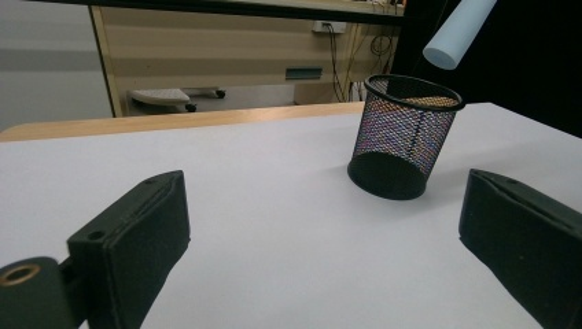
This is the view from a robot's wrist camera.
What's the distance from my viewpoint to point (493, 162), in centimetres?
38.0cm.
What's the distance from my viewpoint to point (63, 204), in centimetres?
23.5cm.
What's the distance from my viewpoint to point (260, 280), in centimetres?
19.5cm.
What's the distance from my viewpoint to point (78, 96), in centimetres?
116.0cm.
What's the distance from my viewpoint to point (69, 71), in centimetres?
110.8cm.
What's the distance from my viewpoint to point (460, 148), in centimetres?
40.4cm.
